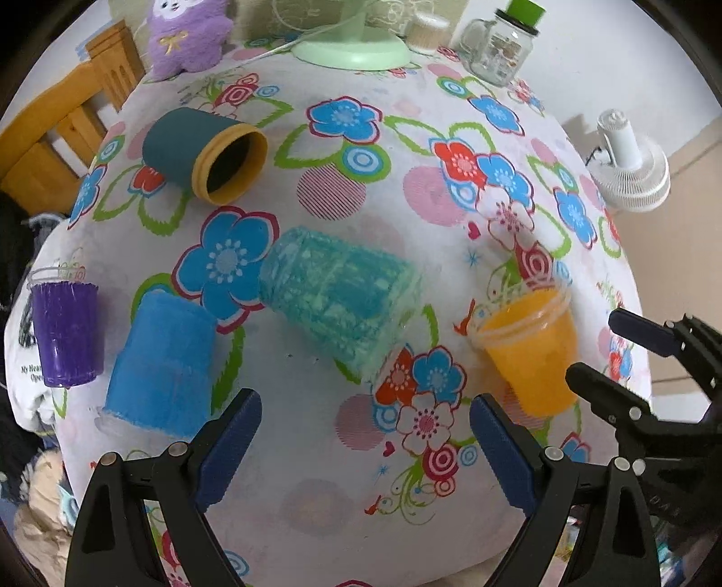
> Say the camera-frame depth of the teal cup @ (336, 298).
4.8 inches
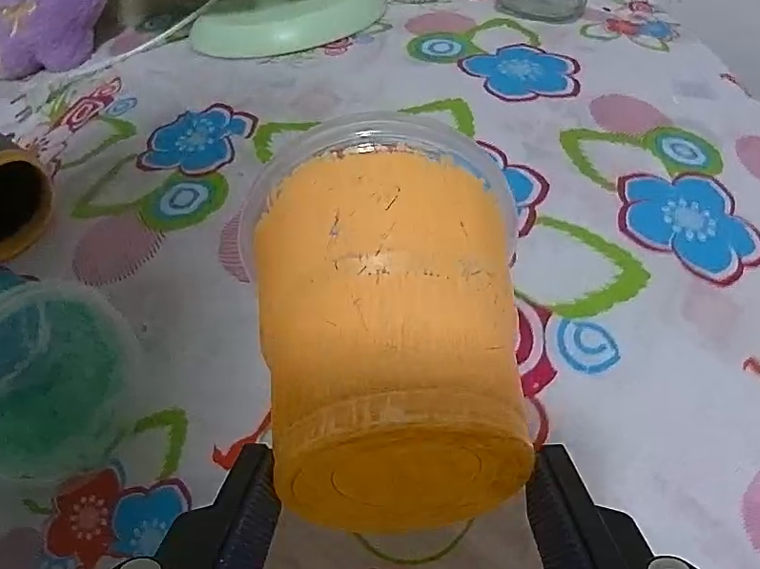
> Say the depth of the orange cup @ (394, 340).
4.1 inches
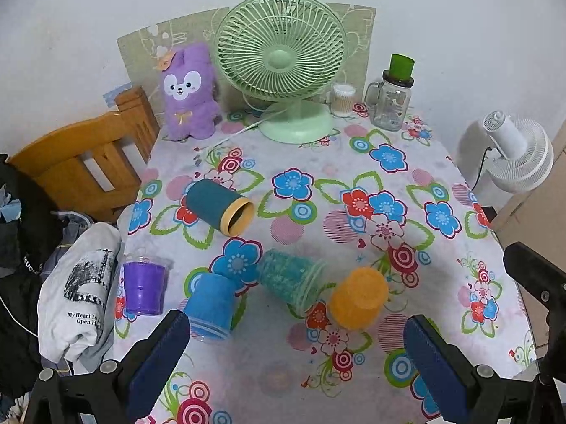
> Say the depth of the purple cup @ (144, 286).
12.2 inches
